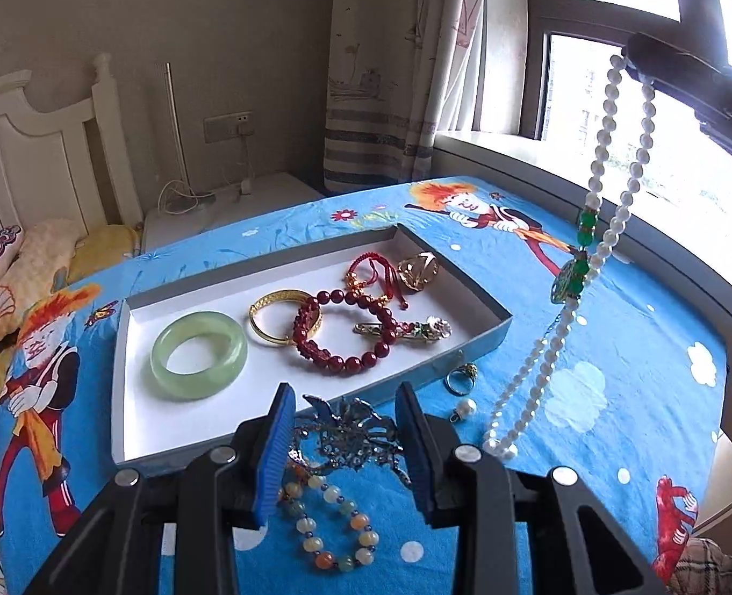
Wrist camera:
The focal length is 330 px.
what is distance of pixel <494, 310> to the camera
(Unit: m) 0.257m
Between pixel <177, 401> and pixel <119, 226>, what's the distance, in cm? 89.4cm
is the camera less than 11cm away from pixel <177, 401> no
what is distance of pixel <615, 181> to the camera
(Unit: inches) 22.2in
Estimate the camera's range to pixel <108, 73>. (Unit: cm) 56.3cm
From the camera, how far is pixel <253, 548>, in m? 0.132m
